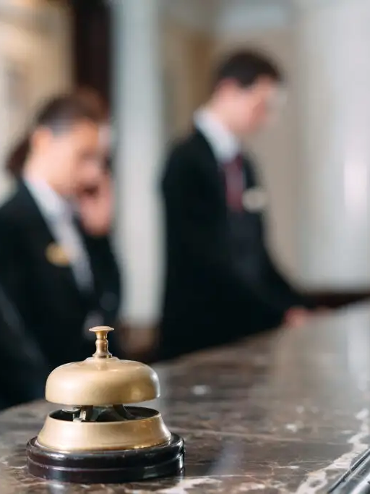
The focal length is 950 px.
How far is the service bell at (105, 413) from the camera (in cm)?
88.4
